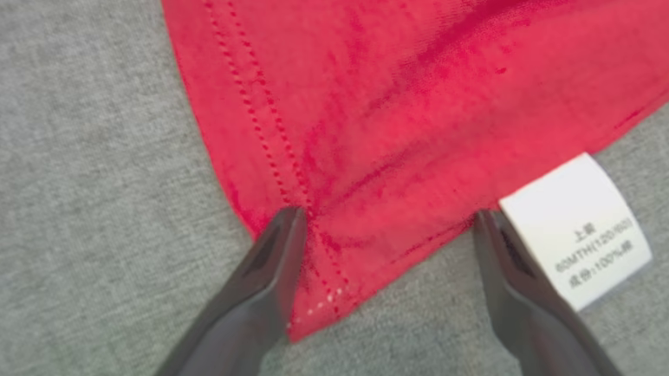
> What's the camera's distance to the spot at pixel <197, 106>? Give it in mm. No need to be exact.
About 102 mm.
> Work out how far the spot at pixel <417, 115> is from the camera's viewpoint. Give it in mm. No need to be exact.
About 104 mm.
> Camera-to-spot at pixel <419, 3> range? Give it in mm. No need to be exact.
About 105 mm.
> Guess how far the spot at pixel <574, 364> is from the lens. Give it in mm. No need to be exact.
About 62 mm.
